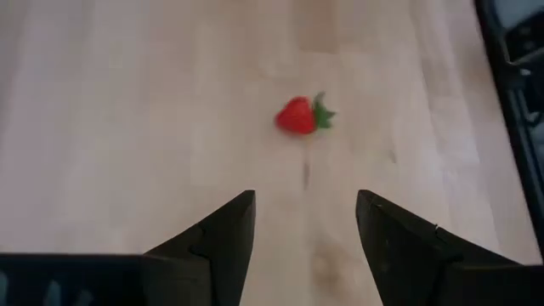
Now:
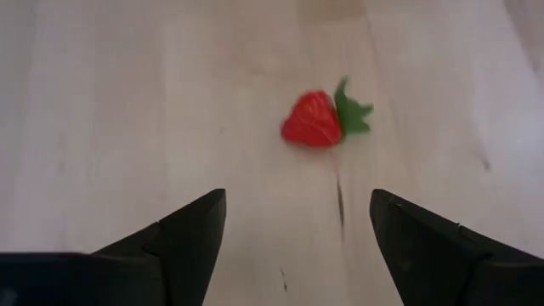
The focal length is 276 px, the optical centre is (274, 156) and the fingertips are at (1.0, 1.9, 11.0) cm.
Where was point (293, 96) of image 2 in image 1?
[286, 97]
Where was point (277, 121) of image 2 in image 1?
[273, 112]
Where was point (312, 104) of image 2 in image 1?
[299, 106]
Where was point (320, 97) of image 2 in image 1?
[305, 101]
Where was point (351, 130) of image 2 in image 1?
[320, 125]
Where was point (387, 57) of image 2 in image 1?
[348, 82]
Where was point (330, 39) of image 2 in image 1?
[314, 62]
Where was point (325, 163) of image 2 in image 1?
[299, 145]
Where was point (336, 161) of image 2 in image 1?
[307, 144]
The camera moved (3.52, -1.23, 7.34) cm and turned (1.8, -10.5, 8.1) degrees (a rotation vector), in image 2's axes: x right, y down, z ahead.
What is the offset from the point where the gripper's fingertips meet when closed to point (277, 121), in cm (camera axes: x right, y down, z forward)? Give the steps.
Match in image 1: (273, 112)
Lens distortion: small
Corrected for the turn = (273, 112) rotated by (-1.8, 10.5, -8.1) degrees = (318, 117)
Parallax in x = 318 − 277 = 41 px
Pixels from centre = 318 − 274 = 44 px
Depth = (focal length × move right − pixels from centre × move ahead) / parallax = (276 × 3.52 − 44 × 7.34) / 41 = (971.52 − 322.96) / 41 = 648.56 / 41 = 15.8 cm
Right of the camera = (x − centre x) × depth / focal length = (277 − 274) × 15.8 / 276 = 0.2 cm
Down from the camera = (y − centre y) × depth / focal length = (121 − 156) × 15.8 / 276 = -2.0 cm
From the fingertips = (right, down, depth) − fingertips = (0.2, -2.0, 15.8) − (1.0, 1.9, 11.0) = (-0.8, -3.9, 4.8) cm
Between the fingers? no
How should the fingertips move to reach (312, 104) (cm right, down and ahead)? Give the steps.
Match in image 1: (299, 106)
Lens distortion: small
Corrected for the turn = (299, 106) rotated by (-1.8, 10.5, -8.1) degrees = (344, 107)
Parallax in x = 344 − 312 = 32 px
Pixels from centre = 344 − 274 = 70 px
Depth = (focal length × move right − pixels from centre × move ahead) / parallax = (276 × 3.52 − 70 × 7.34) / 32 = (971.52 − 513.8) / 32 = 457.72 / 32 = 14.3 cm
Right of the camera = (x − centre x) × depth / focal length = (312 − 274) × 14.3 / 276 = 2.0 cm
Down from the camera = (y − centre y) × depth / focal length = (104 − 156) × 14.3 / 276 = -2.7 cm
From the fingertips = (right, down, depth) − fingertips = (2.0, -2.7, 14.3) − (1.0, 1.9, 11.0) = (1.0, -4.6, 3.3) cm
Between the fingers? no
